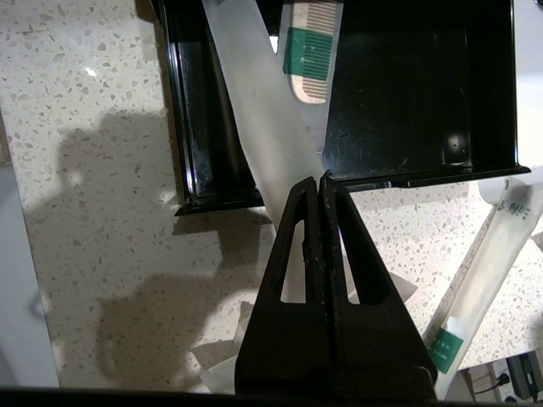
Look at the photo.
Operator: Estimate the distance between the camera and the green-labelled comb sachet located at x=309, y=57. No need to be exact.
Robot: 23 centimetres
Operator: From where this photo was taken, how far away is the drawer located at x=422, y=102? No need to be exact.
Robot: 25 centimetres
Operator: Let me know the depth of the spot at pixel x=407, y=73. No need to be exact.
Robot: 25 centimetres
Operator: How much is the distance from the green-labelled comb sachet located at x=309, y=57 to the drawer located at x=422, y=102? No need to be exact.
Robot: 9 centimetres
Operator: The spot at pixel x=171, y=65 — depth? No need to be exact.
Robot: 21 centimetres
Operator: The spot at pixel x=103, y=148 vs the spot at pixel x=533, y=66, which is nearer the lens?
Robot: The spot at pixel x=103, y=148
